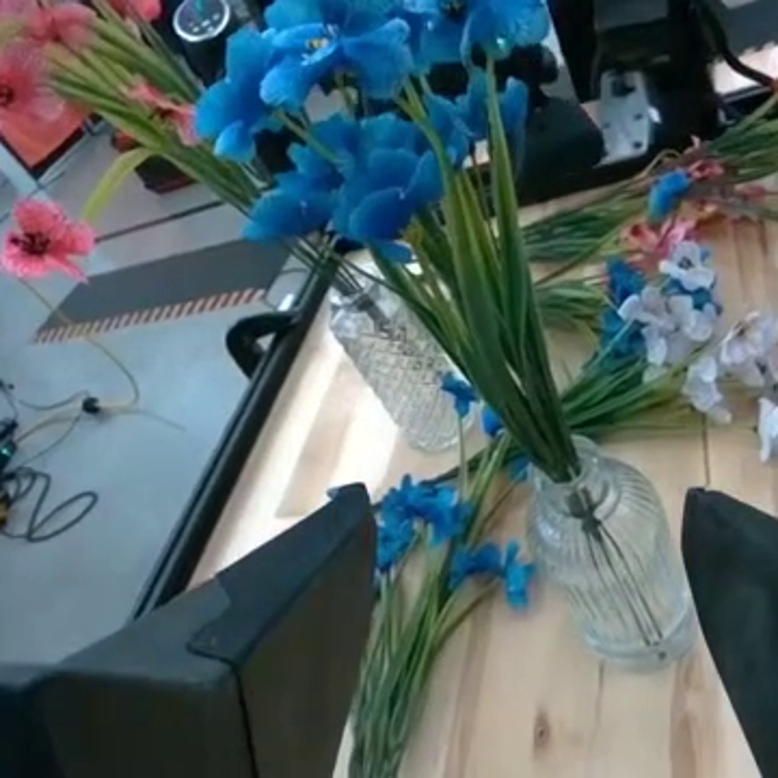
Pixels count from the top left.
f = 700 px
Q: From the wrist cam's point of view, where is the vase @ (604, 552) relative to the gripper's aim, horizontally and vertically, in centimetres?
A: right: 4.6 centimeters, down: 10.6 centimeters
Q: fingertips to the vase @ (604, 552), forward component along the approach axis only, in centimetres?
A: 15.6 centimeters
